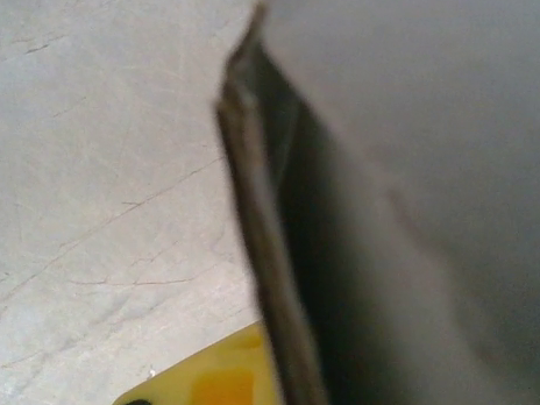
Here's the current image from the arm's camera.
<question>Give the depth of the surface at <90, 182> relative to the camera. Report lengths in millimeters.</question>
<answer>About 210 mm</answer>
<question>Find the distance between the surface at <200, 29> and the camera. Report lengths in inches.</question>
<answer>About 8.8 in</answer>
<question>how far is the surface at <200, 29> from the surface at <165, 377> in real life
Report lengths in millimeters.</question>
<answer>About 190 mm</answer>
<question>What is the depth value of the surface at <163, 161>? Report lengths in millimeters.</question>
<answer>About 226 mm</answer>
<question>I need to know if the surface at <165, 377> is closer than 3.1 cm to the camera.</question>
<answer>Nope</answer>
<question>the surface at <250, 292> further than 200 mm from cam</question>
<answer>Yep</answer>
